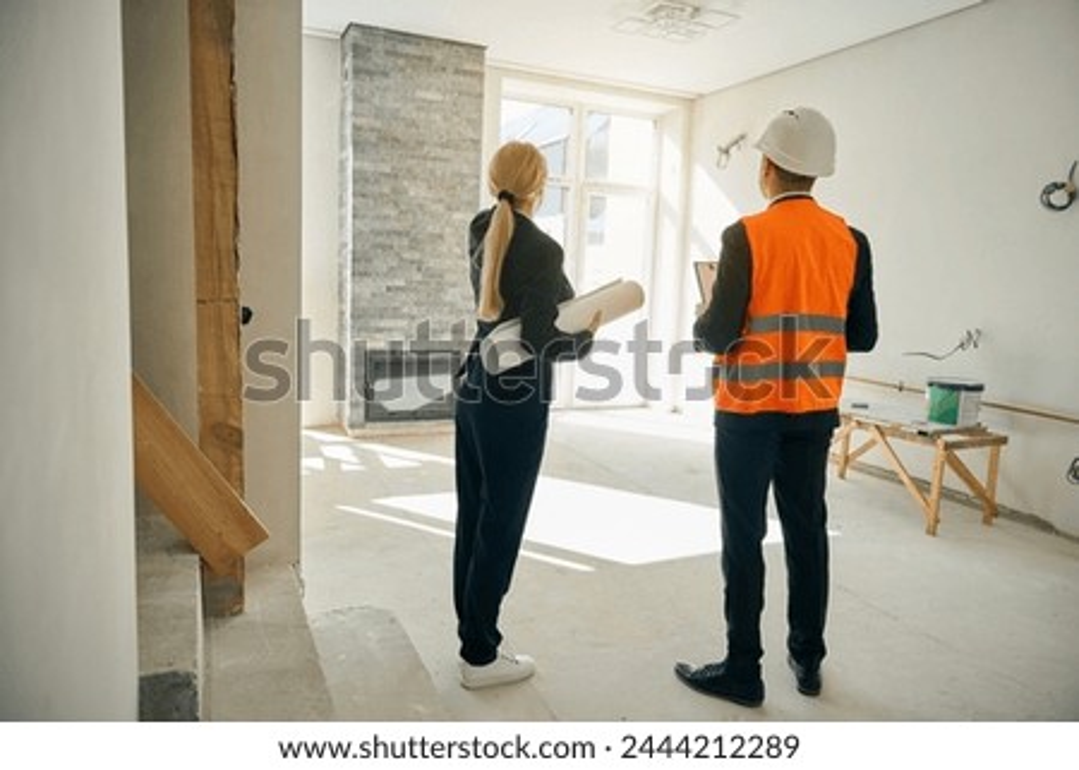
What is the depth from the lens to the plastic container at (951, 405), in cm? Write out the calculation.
Edges: (925, 390), (984, 390)
True size across the line of sight: about 31.8 cm
Apparent size = 984 - 925 = 59 px
Focal length: about 760 px
Depth = focal length * true size / apparent size = 760 * 31.8 / 59 = 409.6 cm
